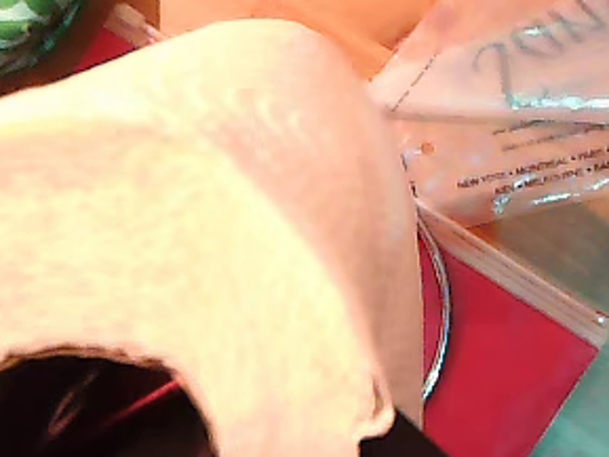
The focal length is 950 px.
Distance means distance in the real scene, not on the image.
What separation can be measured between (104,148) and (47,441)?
51 millimetres

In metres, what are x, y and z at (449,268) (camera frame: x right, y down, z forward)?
(0.061, 0.017, 0.406)

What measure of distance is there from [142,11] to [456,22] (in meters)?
0.142

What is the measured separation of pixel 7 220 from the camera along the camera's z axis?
0.337 ft

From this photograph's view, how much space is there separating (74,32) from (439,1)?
0.167 m

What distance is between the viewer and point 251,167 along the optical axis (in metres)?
0.104

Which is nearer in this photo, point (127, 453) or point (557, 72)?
point (127, 453)

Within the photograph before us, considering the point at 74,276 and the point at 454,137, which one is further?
the point at 454,137

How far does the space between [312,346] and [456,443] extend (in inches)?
12.33

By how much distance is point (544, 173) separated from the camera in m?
0.403

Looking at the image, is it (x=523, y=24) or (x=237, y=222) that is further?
(x=523, y=24)

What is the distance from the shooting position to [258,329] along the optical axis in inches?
4.12

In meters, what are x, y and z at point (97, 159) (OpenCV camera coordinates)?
(-0.022, -0.007, 0.100)

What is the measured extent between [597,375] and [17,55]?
11.00 inches

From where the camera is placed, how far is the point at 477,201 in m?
0.407

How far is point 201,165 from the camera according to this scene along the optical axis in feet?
0.327

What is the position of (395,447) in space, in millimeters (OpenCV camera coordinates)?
(10, 24, 106)

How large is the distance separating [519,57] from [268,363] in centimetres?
32.6

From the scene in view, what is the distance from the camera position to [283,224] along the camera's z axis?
101mm

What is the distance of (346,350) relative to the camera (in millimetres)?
105

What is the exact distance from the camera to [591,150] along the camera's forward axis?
15.78 inches
